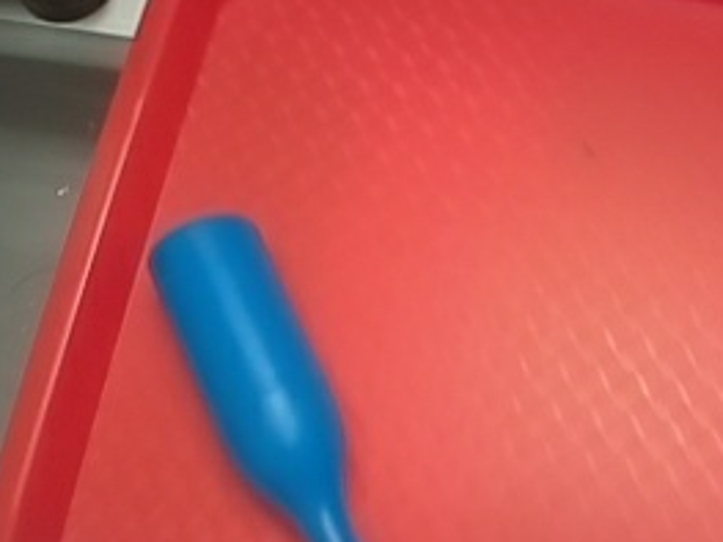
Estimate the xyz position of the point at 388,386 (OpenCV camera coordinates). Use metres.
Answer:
(0.008, 0.036, 0.282)

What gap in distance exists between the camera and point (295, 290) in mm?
294

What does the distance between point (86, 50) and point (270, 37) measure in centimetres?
7.3

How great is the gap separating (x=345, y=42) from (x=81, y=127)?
3.98 inches

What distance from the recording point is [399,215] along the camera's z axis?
0.30 meters

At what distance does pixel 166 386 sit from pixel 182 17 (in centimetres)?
12.5

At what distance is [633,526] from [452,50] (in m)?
0.17

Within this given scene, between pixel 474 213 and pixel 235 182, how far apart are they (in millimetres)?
80

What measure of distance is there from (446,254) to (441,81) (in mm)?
61

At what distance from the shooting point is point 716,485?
0.26 metres

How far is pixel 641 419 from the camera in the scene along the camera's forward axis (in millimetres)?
268

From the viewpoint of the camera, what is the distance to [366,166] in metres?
0.30

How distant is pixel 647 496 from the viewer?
0.861ft

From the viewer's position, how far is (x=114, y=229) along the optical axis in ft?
0.98

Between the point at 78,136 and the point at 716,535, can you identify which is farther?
the point at 78,136

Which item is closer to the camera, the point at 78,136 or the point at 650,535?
the point at 650,535

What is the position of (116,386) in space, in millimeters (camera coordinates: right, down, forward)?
(-77, 36, 295)

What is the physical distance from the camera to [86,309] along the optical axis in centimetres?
29.2

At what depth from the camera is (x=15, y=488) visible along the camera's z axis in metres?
0.28

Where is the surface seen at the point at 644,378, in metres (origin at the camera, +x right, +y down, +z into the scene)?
(0.087, 0.033, 0.272)
